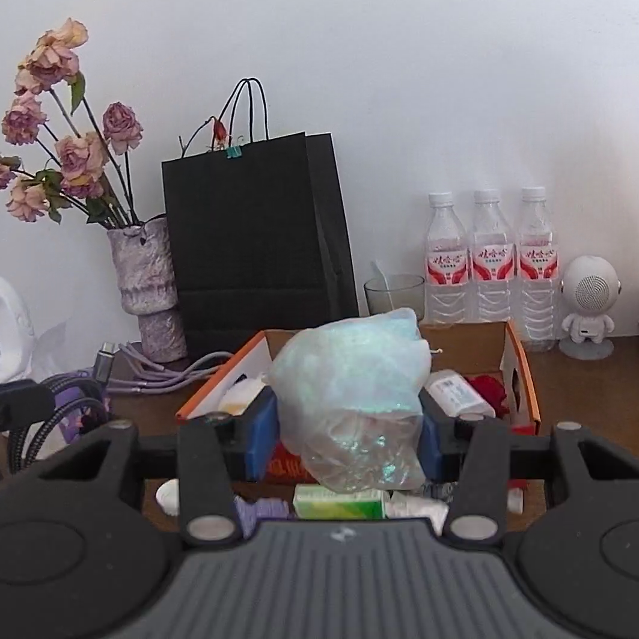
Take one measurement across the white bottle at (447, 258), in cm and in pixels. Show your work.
True size ≈ 5.7 cm
Opposite edges: (425, 258), (468, 258)
Size in the image = 468 - 425 = 43 px
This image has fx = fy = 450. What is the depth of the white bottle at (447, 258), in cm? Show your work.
Distance = focal length · true size / size in the image = 450 · 5.7 / 43 = 59.7 cm
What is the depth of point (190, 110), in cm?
67.9
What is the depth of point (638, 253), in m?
0.545
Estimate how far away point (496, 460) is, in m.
0.075
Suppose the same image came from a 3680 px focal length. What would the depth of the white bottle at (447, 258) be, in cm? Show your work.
Distance = focal length · true size / size in the image = 3680 · 5.7 / 43 = 487.8 cm
